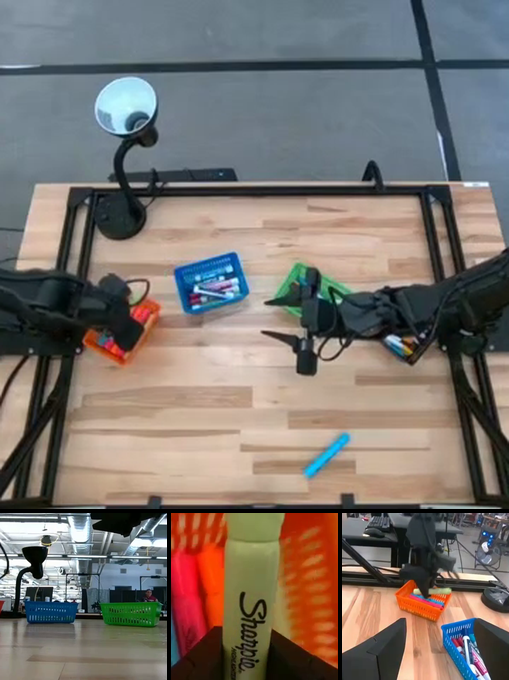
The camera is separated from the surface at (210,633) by 9.4 centimetres.
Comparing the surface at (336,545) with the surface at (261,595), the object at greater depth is the surface at (336,545).
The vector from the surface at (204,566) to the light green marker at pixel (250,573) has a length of 7.2 centimetres.
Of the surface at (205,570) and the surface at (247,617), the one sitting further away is the surface at (205,570).
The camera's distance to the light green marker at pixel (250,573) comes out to 7.0 centimetres.
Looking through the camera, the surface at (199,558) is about 13.6 centimetres away.
